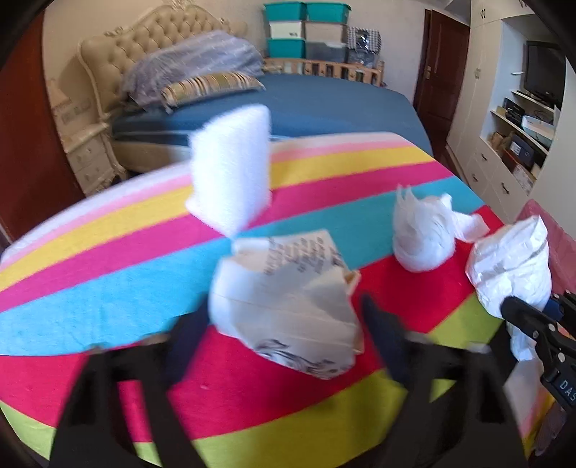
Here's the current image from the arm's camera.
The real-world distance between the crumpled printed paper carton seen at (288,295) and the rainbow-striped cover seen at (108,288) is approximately fifteen centimetres.
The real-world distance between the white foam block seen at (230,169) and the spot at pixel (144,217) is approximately twelve centimetres.
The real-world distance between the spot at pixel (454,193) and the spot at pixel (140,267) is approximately thirty-five centimetres.
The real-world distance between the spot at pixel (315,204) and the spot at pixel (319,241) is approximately ten centimetres.
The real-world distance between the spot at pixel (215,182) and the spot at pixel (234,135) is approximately three centimetres.
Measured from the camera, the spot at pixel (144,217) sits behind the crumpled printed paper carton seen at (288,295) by ten centimetres.
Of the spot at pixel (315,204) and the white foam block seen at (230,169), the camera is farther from the spot at pixel (315,204).
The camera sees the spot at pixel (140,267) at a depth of fifteen centimetres.
